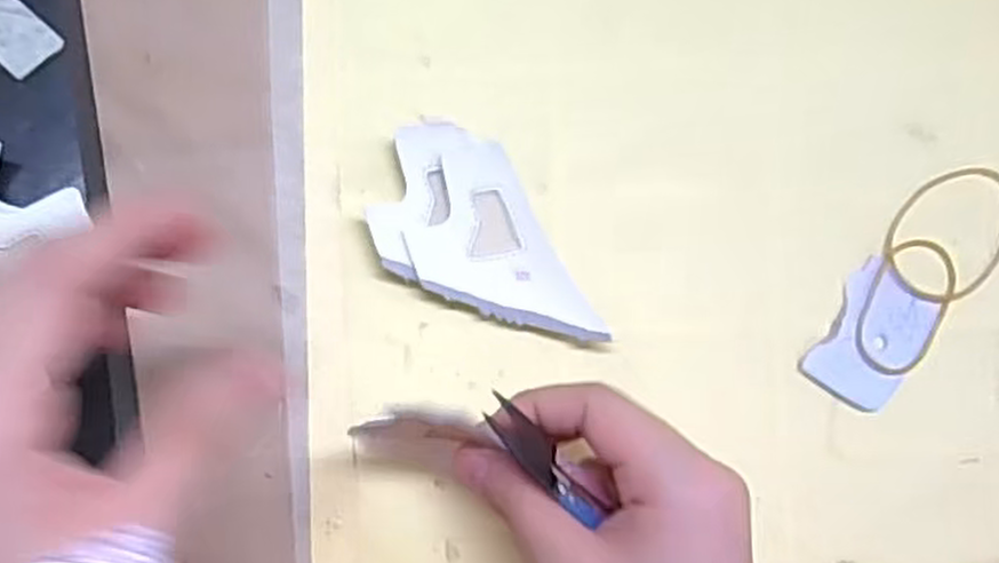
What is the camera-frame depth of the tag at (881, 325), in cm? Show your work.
Edges: (897, 269), (823, 391)
True size across the line of sight ≈ 5.4 cm
Size in the image = √((897 − 823)² + (391 − 269)²) = 143 px
Focal length ≈ 900 px
Distance = focal length × true size ÷ size in the image = 900 × 5.4 ÷ 143 = 34.0 cm
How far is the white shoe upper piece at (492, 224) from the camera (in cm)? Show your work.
Edges: (367, 229), (604, 322)
True size across the line of sight ≈ 9.4 cm
Size in the image = √((604 − 367)² + (322 − 229)²) = 255 px
Distance = focal length × true size ÷ size in the image = 900 × 9.4 ÷ 255 = 33.2 cm
